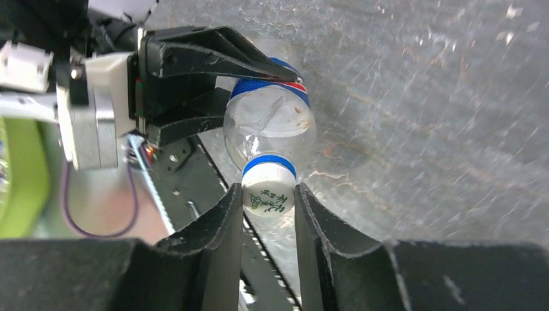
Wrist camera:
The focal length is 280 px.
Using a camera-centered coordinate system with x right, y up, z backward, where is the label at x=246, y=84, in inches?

(-0.8, 2.3, -8.8)

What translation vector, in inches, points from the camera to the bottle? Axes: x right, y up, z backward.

(-0.1, 0.8, -7.5)

